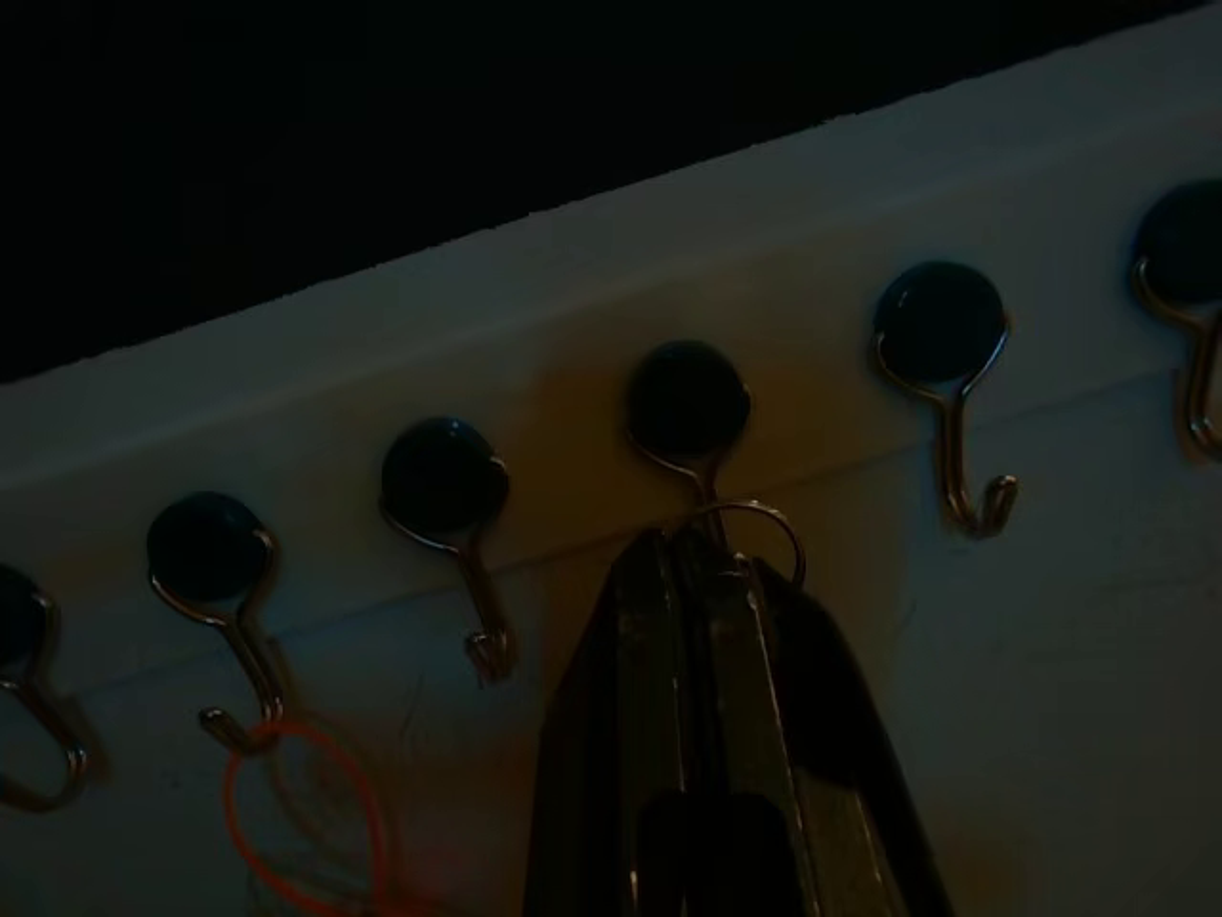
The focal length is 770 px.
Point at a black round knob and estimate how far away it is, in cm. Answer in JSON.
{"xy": [205, 549], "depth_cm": 11.7}
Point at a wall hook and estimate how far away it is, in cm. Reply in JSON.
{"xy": [940, 319], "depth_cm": 11.1}
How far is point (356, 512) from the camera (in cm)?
11.8
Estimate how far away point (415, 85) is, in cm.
12.1
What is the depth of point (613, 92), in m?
0.12
